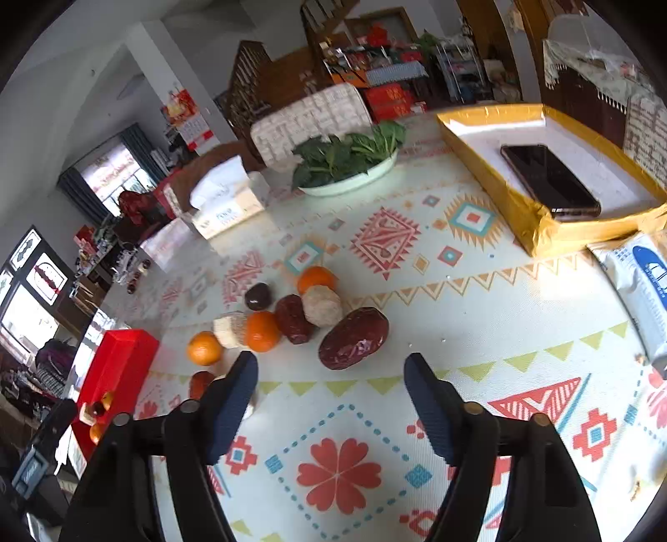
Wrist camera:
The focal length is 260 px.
[request] What distance separates the small dark round fruit at (257,296) from the camera?
[A] 24 cm
[B] 41 cm
[reply] [A] 24 cm
[request] depth of the pale peeled chunk at (322,305)
[A] 9 cm
[B] 4 cm
[C] 19 cm
[D] 2 cm
[reply] [C] 19 cm
[request] How far apart are the orange at (262,332) and the pale peeled chunk at (322,305) in real space, point to point?
[A] 3 cm
[B] 2 cm
[C] 5 cm
[D] 1 cm
[reply] [C] 5 cm
[request] 10 cm: is the orange at (262,332) farther than that from the camera?
[A] Yes
[B] No
[reply] [A] Yes
[request] quick q: the large dark red date at (353,338) farther from cam than the tissue box at (223,200)?
[A] No
[B] Yes
[reply] [A] No
[request] Could you work out the distance between point (460,403) and the tissue box at (223,200)?
[A] 81 cm
[B] 45 cm
[reply] [B] 45 cm
